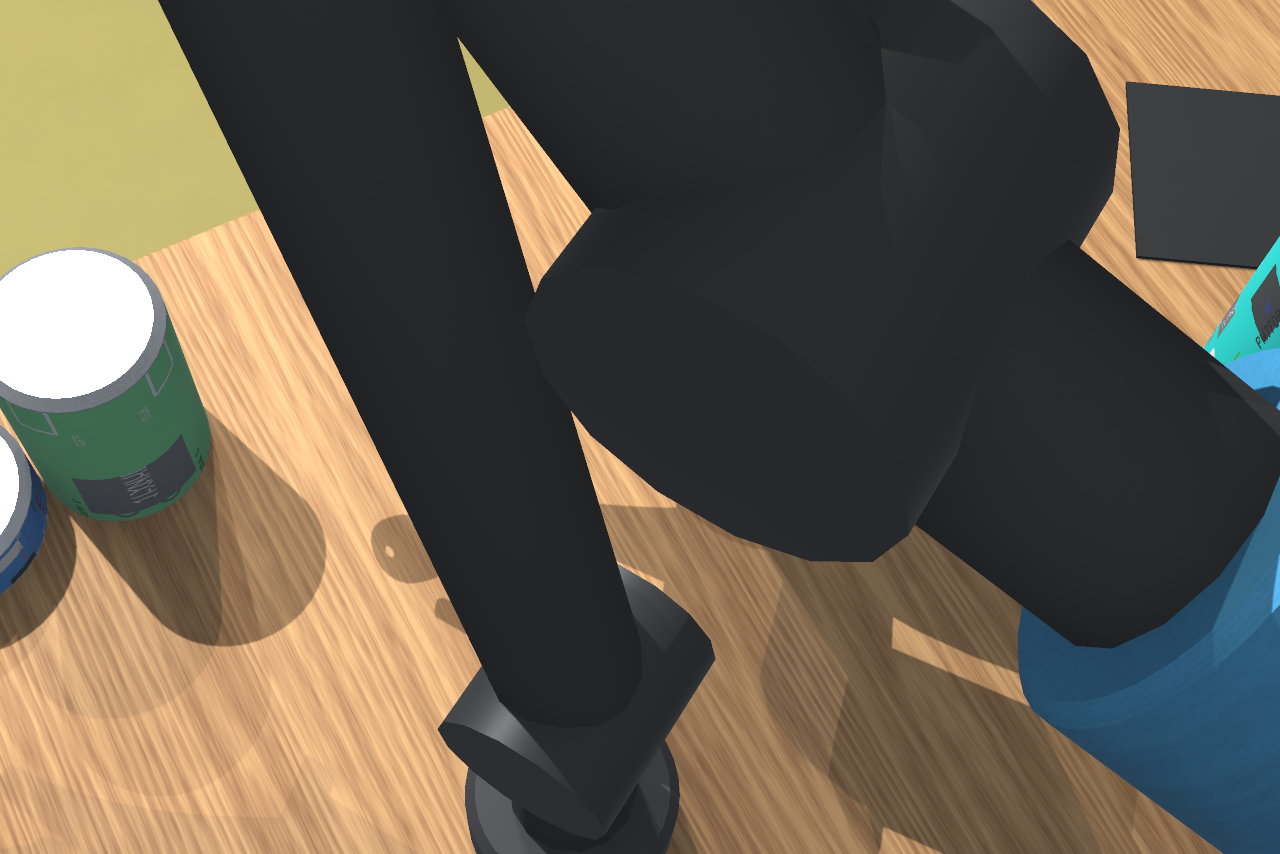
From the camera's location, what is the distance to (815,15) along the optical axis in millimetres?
230

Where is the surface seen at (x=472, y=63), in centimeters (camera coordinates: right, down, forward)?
(-15.6, -33.9, 162.1)

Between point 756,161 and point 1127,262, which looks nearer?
point 756,161

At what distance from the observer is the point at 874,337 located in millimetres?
226

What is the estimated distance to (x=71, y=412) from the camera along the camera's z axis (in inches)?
25.88

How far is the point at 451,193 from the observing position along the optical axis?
34.0 centimetres

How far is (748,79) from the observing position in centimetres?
22.7

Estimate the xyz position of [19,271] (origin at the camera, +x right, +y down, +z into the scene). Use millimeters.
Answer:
(-242, -61, 679)

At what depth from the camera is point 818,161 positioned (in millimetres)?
232

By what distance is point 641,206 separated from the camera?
23.5 centimetres

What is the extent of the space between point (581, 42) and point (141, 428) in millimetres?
506

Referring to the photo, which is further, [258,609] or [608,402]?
[258,609]

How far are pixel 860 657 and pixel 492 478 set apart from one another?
361 millimetres

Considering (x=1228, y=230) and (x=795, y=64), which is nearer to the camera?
(x=795, y=64)

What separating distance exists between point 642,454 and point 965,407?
53 millimetres

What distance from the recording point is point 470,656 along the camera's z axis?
732 millimetres

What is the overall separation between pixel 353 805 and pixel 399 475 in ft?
1.046

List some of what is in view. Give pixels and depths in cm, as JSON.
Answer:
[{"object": "can", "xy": [99, 384], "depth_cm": 65.8}]
